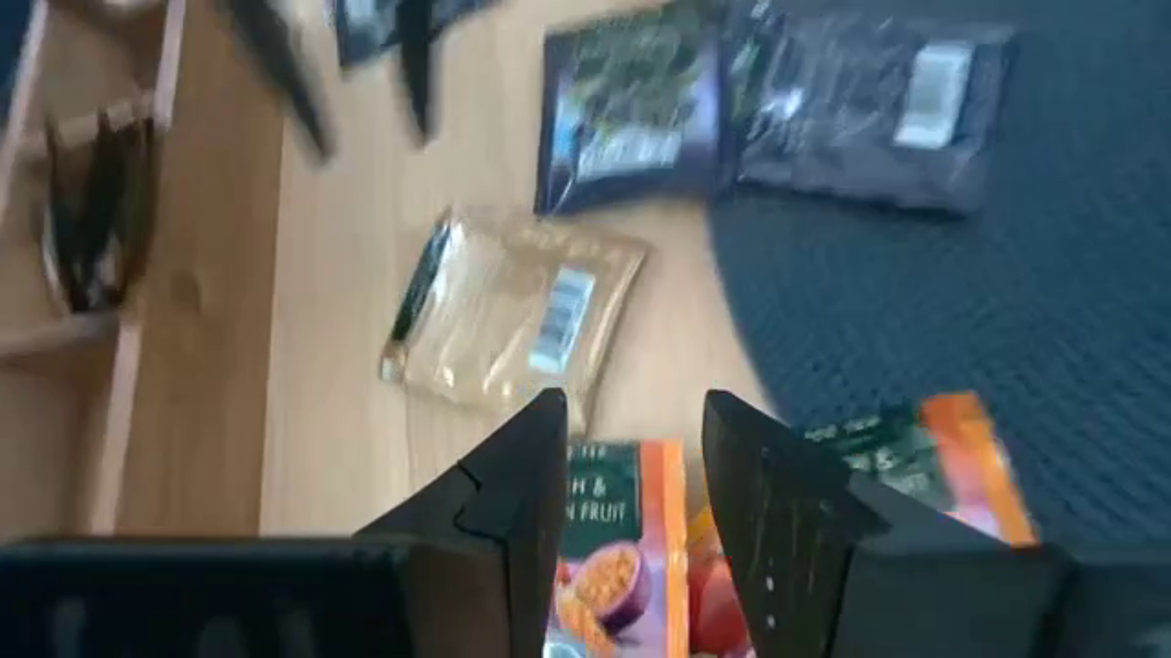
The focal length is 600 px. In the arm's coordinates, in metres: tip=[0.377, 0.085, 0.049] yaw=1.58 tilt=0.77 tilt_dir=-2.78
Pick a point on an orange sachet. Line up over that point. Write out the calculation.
Orange sachet: at (613, 551)
Where the gripper would land: (681, 460)
Gap right in the image ≈ -0.019 m
Gap up in the image ≈ -0.022 m
Image right, in the arm's axes = (cos(yaw), sin(yaw)) = (cos(1.58), sin(1.58)) = (-0.009, 1.000)
Image up, in the arm's axes = (-sin(yaw), cos(yaw)) = (-1.000, -0.009)
Move = gap right · image right + gap up · image up = -0.019 · (-0.009, 1.000) + (-0.022) · (-1.000, -0.009) = (0.022, -0.019) m
Target = tip + move = (0.377, 0.085) + (0.022, -0.019) = (0.399, 0.066) m
Distance to move = √(0.022² + (-0.019)²) = 0.029 m
Already lined up (within 0.02 m)? 0.029 ≥ 0.02, so no
